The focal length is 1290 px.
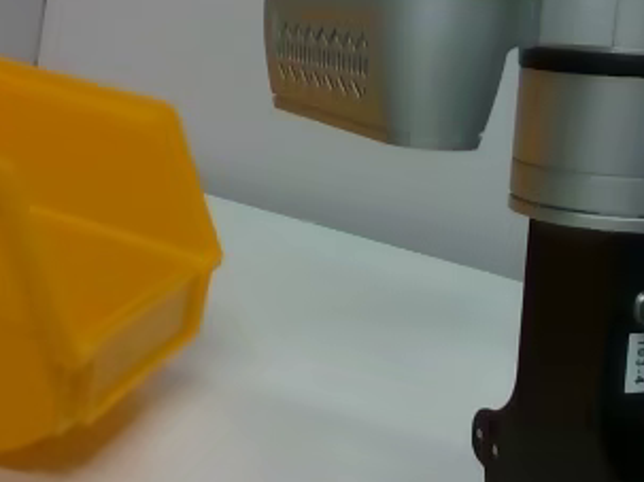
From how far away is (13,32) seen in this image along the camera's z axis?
0.841 meters

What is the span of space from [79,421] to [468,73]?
206mm

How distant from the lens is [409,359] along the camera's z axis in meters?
0.652

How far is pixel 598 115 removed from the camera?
0.340m

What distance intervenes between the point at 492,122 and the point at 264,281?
0.211 meters

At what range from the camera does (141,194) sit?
0.552m

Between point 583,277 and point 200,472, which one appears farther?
point 200,472

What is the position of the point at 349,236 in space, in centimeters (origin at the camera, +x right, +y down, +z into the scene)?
(1.8, -0.3, 82.2)

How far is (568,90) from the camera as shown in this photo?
0.344m

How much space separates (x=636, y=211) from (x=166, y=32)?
569 mm

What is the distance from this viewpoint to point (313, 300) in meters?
0.703

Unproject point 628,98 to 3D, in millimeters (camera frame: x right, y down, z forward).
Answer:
(79, -37, 338)

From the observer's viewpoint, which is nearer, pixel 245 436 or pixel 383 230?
pixel 245 436

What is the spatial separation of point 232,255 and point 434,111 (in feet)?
1.379

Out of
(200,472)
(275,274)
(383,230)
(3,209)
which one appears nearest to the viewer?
(3,209)

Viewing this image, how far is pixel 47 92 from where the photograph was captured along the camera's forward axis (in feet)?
1.814

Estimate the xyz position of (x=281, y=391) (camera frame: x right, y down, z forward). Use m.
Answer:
(-0.018, 0.068, 0.587)

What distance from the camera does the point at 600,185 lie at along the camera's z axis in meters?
0.343

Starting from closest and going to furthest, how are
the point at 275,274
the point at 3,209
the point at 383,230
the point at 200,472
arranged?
the point at 3,209 < the point at 200,472 < the point at 275,274 < the point at 383,230

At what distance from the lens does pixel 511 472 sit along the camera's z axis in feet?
1.283

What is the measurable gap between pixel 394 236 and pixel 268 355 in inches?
10.63

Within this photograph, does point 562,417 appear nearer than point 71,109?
Yes

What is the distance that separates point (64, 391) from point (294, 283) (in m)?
0.285
